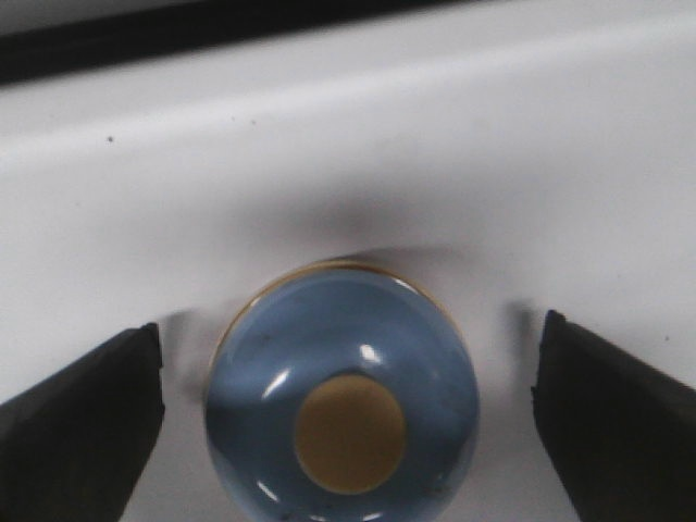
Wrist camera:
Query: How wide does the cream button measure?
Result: 20 millimetres.
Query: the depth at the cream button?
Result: 97 millimetres.
